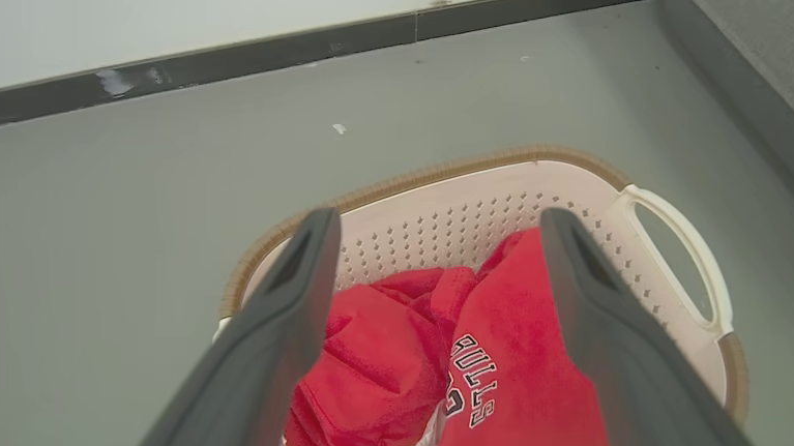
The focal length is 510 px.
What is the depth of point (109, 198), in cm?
51.3
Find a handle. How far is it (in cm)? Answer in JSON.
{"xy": [634, 195], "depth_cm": 35.2}
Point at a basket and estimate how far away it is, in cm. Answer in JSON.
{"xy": [432, 218], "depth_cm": 39.2}
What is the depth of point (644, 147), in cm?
58.1
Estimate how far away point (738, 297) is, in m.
0.482
